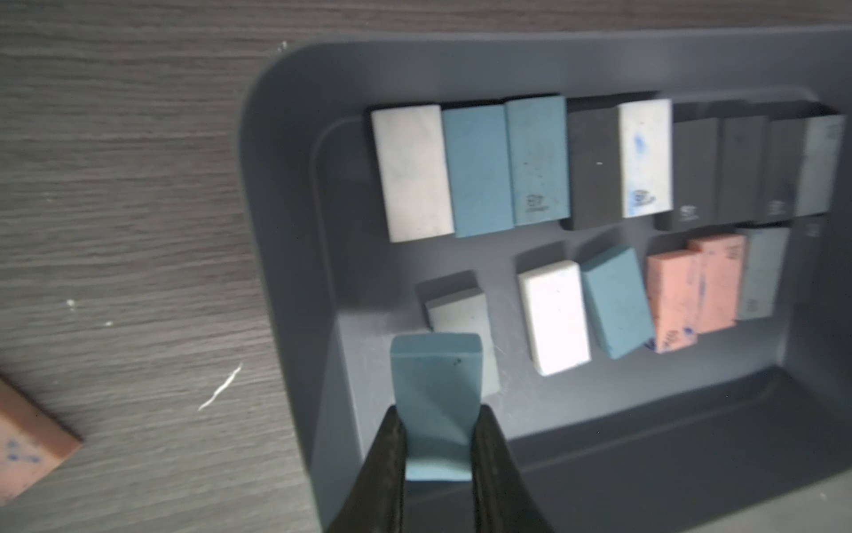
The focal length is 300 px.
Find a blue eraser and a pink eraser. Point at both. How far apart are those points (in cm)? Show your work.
Blue eraser: pixel (475, 126), depth ≈ 10.8 cm
Pink eraser: pixel (723, 248), depth ≈ 14.1 cm
Difference in the image plane ≈ 13.0 cm
Depth difference = 14.1 - 10.8 = 3.3 cm
Total distance = √(difference in the image plane² + depth difference²) = √(13.0² + 3.3²) = 13.4 cm
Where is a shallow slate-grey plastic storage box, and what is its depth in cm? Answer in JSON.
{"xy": [652, 443], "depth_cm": 16.5}
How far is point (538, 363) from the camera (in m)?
0.134
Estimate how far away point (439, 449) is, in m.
0.084
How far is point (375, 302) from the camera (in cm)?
12.5
